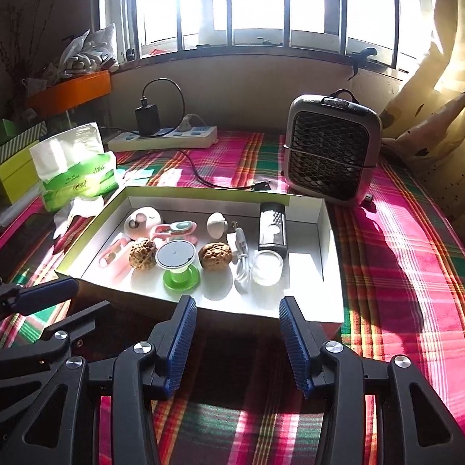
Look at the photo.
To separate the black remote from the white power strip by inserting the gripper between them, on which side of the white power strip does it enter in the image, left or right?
right
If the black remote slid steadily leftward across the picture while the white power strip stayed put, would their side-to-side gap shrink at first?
yes
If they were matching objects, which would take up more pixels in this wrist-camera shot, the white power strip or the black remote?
the black remote
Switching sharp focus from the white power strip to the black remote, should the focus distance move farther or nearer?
nearer
